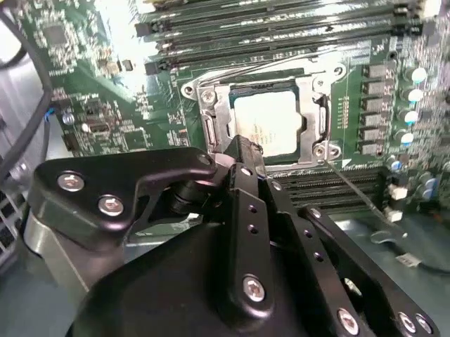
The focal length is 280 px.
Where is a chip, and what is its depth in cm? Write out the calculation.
Pixel: (53, 33)
Edge pixels: (45, 37), (65, 33)
Span in the image = √((65 - 45)² + (37 - 33)²) = 20 px
Real span ≈ 1.3 cm
Depth = focal length × real span / span in the image = 280 × 1.3 / 20 = 18.2 cm
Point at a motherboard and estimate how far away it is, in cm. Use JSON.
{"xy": [339, 82], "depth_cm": 17.6}
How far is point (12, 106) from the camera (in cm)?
20.6
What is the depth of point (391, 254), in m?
0.196
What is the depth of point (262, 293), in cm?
6.2
